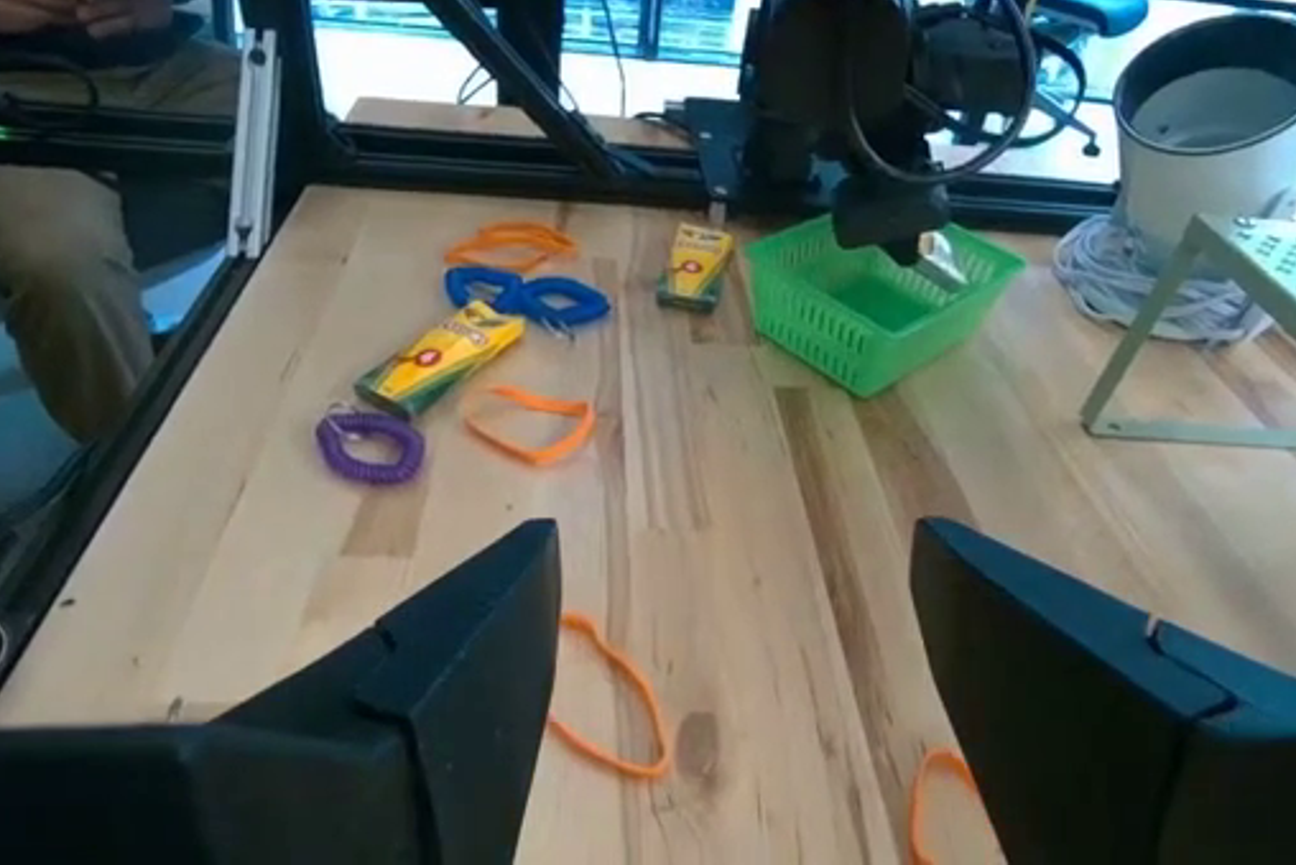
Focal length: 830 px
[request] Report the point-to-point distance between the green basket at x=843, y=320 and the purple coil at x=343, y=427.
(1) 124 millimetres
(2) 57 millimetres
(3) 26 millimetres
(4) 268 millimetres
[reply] 4
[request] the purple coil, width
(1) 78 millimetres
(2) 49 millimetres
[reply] 2
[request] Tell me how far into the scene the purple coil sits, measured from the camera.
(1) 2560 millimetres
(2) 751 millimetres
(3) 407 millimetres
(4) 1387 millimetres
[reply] 3
